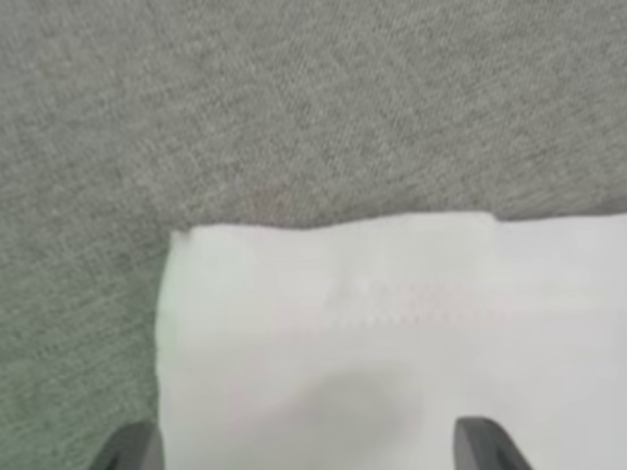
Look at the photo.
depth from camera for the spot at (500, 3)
17.4 centimeters

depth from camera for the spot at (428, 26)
16.9 centimeters

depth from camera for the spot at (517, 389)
13.8 centimeters

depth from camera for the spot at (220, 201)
14.6 centimeters

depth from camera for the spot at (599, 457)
13.5 centimeters

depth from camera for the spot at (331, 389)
13.4 centimeters

